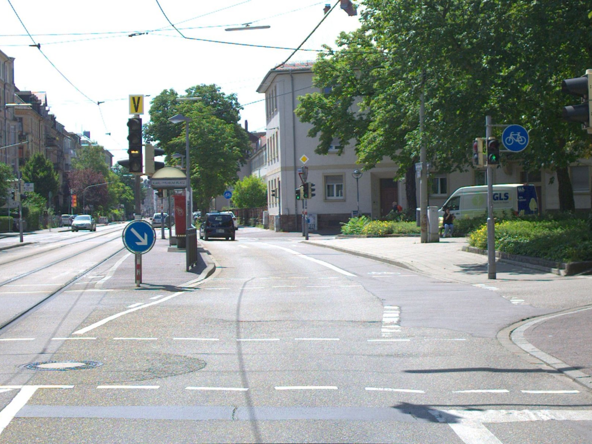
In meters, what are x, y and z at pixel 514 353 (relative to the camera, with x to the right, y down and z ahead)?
(2.43, 1.45, 14.09)

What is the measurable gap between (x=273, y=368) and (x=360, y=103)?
6162cm

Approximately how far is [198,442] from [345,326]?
29.7ft

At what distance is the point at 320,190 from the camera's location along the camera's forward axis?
222 ft

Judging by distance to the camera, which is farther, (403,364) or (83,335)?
(83,335)

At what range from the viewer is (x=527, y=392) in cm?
1110

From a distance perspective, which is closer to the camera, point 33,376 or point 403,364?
point 33,376

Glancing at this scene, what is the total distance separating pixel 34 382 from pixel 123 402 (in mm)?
1584

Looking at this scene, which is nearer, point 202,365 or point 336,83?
point 202,365

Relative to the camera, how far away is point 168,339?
15.3m

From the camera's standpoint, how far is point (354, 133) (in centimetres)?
7196

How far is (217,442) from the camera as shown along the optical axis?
8.41m

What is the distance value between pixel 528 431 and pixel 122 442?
2.89m

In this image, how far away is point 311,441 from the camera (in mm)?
8401

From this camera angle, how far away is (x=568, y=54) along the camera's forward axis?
30299 millimetres

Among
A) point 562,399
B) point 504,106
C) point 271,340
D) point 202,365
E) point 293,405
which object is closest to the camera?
point 293,405

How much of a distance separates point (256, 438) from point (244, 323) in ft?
30.3

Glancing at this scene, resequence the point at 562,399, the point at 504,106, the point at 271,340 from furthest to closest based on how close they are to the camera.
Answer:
the point at 504,106, the point at 271,340, the point at 562,399

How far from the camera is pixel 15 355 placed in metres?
13.6

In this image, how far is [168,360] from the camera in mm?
13012

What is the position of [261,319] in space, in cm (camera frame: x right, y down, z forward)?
(-49, 141, 1843)

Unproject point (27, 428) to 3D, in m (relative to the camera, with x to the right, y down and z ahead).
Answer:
(-1.88, 1.44, 8.86)

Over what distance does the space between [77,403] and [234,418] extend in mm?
1516
